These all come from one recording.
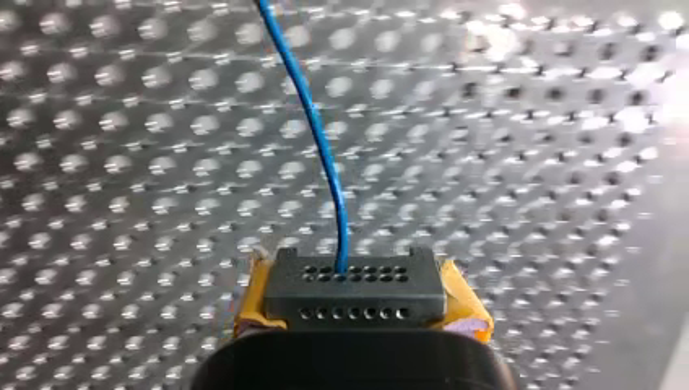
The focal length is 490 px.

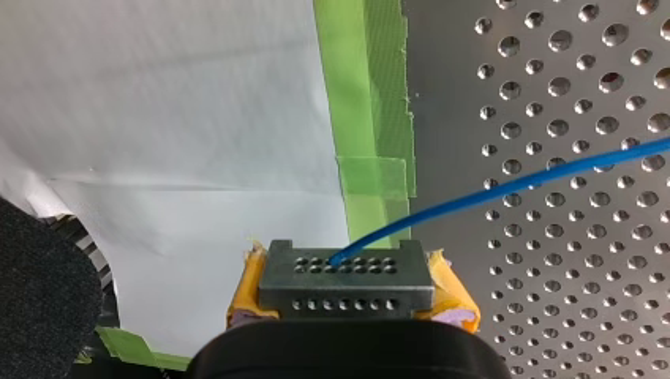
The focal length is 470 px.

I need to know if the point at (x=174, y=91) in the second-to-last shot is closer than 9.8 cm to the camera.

Nope

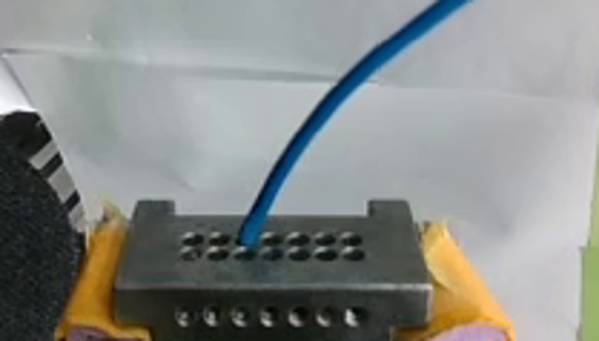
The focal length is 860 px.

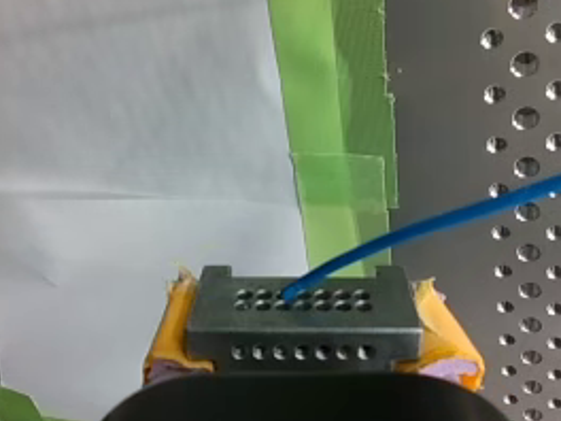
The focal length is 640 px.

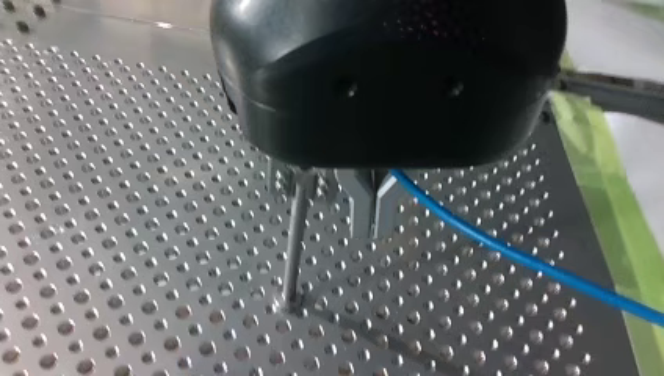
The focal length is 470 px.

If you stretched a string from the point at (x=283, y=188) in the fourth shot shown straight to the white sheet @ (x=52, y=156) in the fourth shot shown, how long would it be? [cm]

Roughly 13.3 cm in a straight line.

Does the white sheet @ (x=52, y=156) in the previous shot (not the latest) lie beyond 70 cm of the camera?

Nope

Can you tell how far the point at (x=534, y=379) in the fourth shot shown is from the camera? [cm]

Estimated at 29.9 cm.

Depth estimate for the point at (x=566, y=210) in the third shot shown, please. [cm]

32.2 cm, roughly.

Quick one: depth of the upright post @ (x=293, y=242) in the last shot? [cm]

The depth is 24.9 cm.

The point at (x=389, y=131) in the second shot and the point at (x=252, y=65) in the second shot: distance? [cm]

My estimate is 8.2 cm.

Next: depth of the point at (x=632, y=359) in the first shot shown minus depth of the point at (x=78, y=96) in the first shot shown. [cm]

The point at (x=632, y=359) in the first shot shown is farther by 7.5 cm.

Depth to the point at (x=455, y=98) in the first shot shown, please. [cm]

Approximately 22.3 cm.

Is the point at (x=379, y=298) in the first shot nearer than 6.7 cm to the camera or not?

Nope

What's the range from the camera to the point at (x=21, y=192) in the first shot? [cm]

22.8 cm.

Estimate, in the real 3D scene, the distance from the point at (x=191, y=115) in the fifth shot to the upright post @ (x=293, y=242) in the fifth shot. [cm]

~20.2 cm

